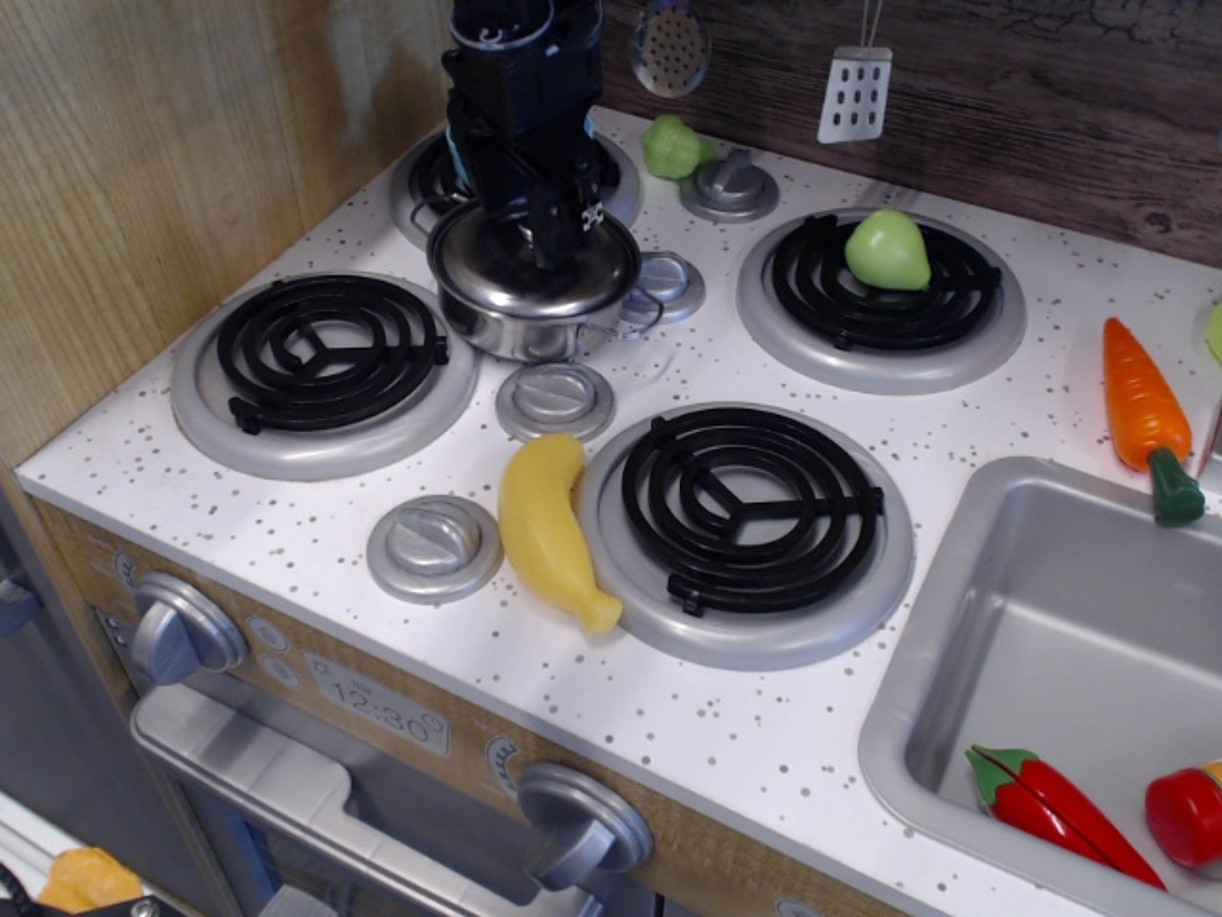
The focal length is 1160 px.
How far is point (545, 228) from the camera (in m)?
0.481
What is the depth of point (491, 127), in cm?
47.2
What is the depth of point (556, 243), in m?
0.490
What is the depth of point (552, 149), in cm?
46.2
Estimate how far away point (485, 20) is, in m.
0.429
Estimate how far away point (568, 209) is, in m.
0.476
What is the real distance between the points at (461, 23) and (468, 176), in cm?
9.9
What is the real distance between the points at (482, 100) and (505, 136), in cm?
1.8
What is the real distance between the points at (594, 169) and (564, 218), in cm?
3.2
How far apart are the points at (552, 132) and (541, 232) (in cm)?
4.2
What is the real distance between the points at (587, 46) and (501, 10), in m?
0.045
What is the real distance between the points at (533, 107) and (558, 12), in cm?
3.8
